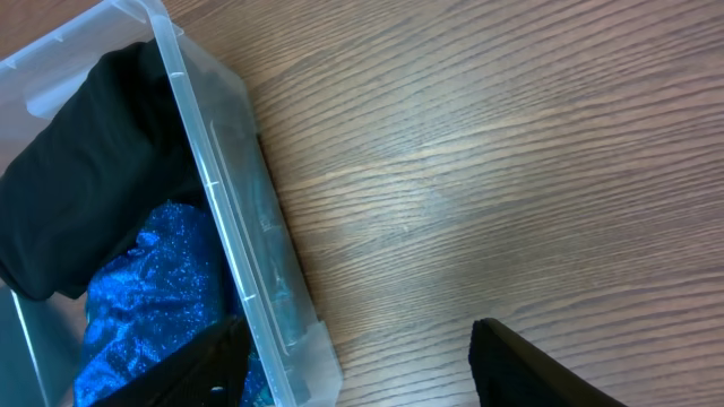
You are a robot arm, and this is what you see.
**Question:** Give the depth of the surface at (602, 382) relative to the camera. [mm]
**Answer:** 316

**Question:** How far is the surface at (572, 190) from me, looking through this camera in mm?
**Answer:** 316

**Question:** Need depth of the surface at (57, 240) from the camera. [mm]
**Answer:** 290

